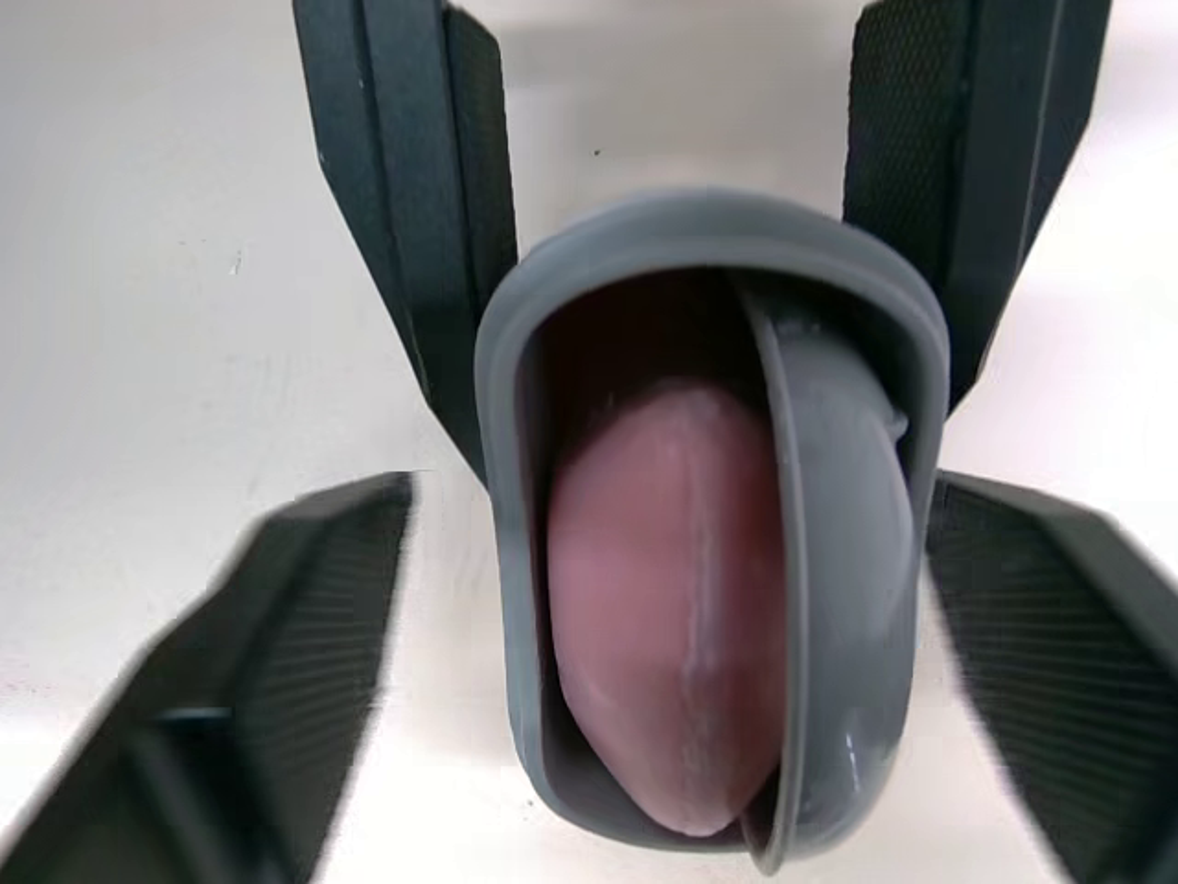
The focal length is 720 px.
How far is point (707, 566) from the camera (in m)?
0.06
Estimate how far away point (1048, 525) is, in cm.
7.0
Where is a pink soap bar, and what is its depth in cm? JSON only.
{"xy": [665, 516], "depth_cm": 5.8}
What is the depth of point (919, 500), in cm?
7.2
